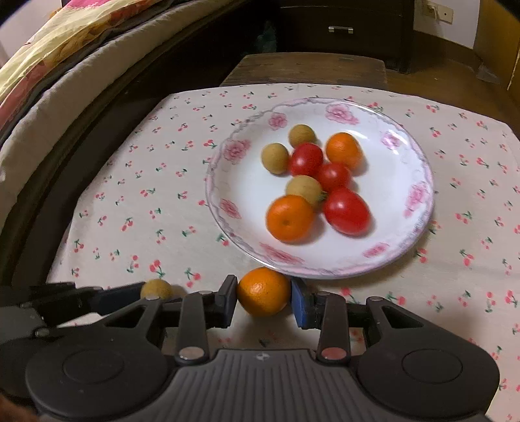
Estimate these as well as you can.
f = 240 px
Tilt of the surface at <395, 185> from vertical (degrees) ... 64
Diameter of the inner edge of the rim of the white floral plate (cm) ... 18.2
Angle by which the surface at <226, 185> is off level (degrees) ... 48
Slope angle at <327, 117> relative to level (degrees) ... 44
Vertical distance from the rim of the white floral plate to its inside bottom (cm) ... 3.2
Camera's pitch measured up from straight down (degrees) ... 34
